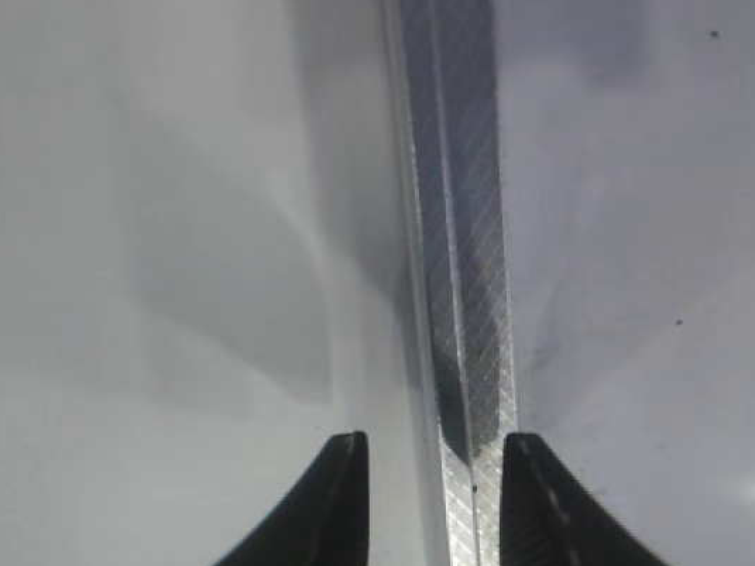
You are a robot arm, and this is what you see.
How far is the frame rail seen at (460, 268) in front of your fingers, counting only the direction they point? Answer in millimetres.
Looks like 32 millimetres.
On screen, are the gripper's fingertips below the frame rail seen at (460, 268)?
Yes.
